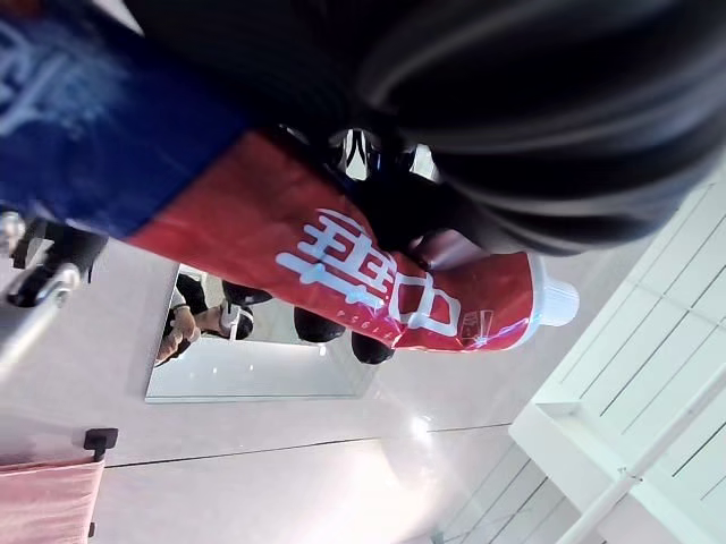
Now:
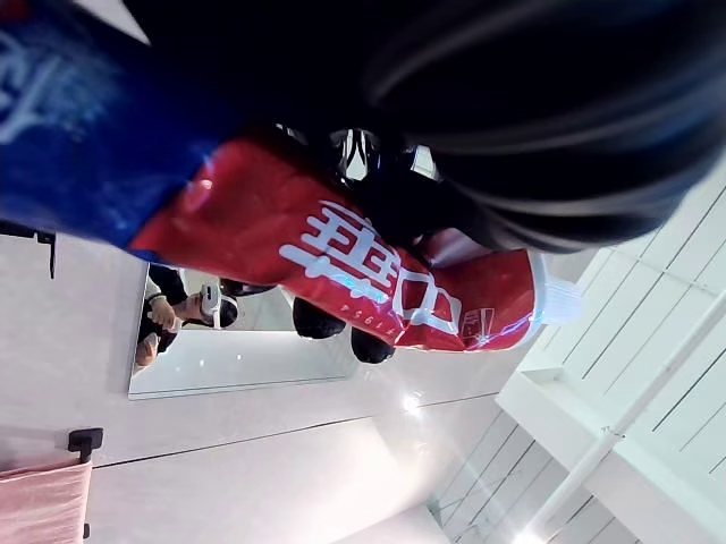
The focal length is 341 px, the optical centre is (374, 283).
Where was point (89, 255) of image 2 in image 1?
[123, 263]
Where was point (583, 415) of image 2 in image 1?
[599, 454]
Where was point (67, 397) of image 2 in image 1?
[88, 396]
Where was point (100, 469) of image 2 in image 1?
[111, 469]
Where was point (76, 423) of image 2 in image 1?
[94, 422]
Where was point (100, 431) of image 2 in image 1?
[115, 431]
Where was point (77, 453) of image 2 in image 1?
[92, 452]
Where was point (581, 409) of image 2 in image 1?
[597, 448]
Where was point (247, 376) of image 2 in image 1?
[259, 388]
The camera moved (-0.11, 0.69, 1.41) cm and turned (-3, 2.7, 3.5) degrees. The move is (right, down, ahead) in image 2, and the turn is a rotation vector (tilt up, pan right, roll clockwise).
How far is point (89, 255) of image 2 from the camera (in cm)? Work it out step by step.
Same point in image 1: (123, 263)
Lens distortion: small
With the camera's turn undone = (123, 263) rotated by (3, -2.7, -3.5) degrees = (95, 260)
Parallax in x = 95 - 89 = 6 px, too small to triangulate
Depth by eye ~ 52.1 cm
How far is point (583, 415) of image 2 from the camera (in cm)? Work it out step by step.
Same point in image 1: (599, 454)
Lens distortion: small
With the camera's turn undone = (599, 454) rotated by (3, -2.7, -3.5) degrees = (581, 415)
Parallax in x = 581 - 583 = -2 px, too small to triangulate
Depth by eye ~ 179.6 cm
